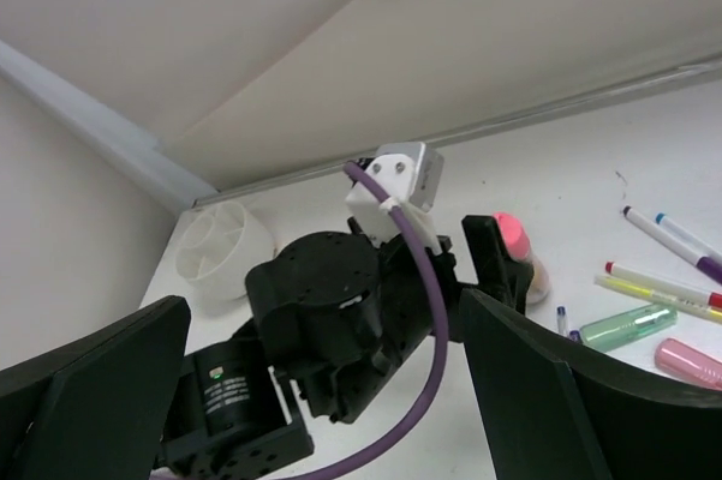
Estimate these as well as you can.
the yellow pen at (621,286) sideways distance from gripper ... 0.292 m to the right
